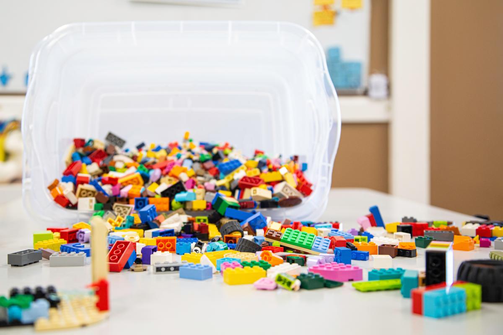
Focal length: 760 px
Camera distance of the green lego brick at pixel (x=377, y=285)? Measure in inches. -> 24.0 inches
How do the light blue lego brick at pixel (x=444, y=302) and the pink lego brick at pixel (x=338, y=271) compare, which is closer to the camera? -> The light blue lego brick
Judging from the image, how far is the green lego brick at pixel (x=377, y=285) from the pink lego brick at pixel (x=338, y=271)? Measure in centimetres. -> 4.1 centimetres
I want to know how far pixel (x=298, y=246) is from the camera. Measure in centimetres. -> 73.9 centimetres
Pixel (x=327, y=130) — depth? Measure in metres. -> 0.913 metres
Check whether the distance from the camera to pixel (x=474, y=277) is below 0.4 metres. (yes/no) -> No
